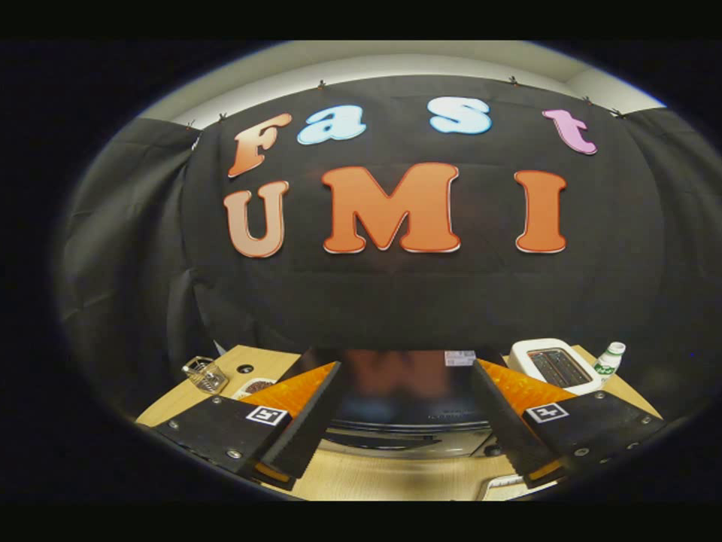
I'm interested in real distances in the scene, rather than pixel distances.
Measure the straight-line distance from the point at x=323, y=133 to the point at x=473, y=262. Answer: about 0.546 m
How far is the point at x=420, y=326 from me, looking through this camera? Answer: about 0.605 m
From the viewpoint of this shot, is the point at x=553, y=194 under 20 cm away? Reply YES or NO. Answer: NO
